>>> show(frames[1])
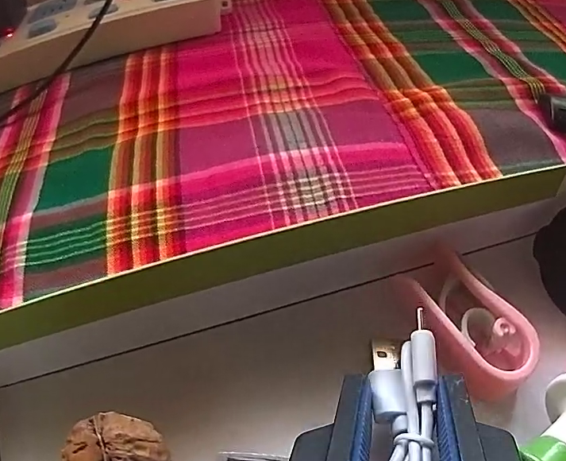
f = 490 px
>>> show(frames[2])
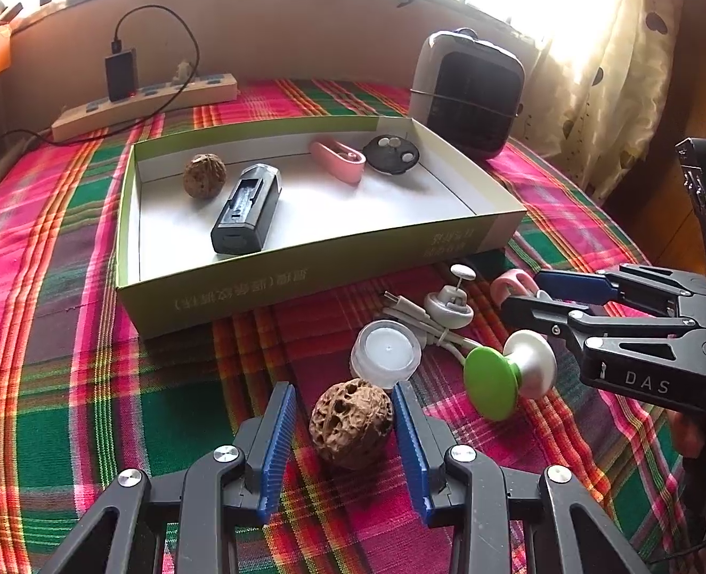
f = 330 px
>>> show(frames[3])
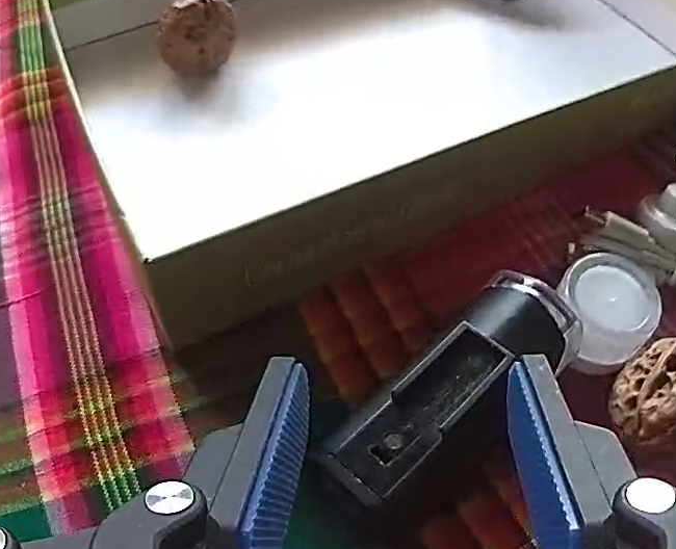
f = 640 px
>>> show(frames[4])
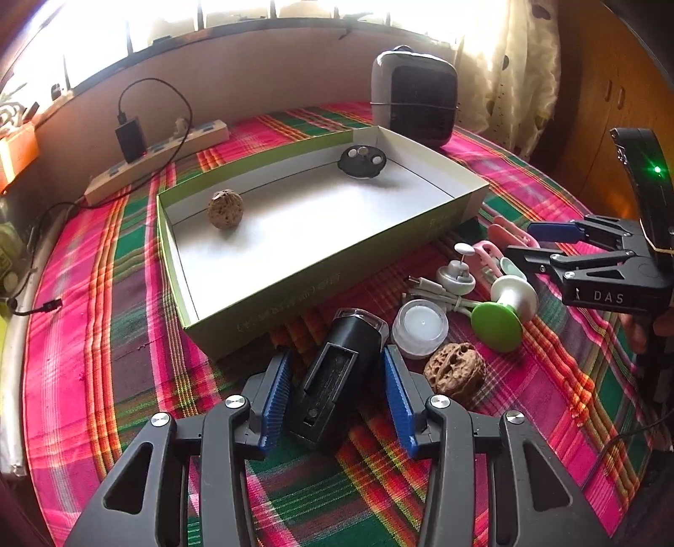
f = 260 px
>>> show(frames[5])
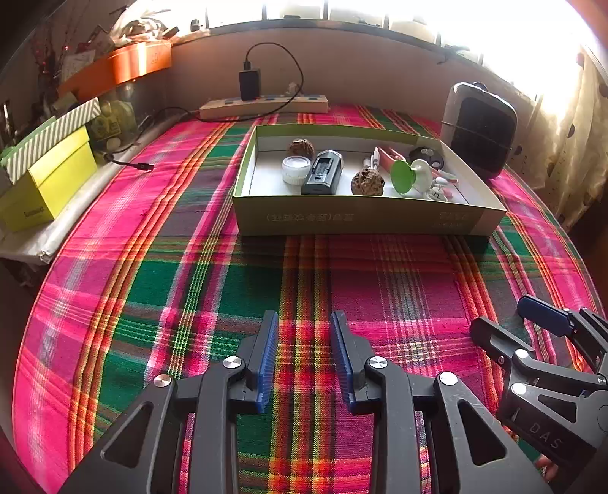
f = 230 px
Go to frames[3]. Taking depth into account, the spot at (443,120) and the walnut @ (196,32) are 8.8 cm apart.
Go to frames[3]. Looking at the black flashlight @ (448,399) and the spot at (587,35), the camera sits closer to the black flashlight @ (448,399).
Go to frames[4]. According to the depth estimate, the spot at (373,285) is 15.6 cm from the camera.
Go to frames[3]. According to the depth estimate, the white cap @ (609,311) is 15.0 cm from the camera.
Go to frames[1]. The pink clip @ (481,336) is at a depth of 12.6 cm.
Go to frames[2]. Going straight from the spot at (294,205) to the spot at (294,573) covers 19.9 cm.
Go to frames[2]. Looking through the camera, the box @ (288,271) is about 13.9 cm away.
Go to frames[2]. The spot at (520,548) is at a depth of 9.2 cm.
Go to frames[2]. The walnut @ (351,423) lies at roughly 10.0 cm from the camera.
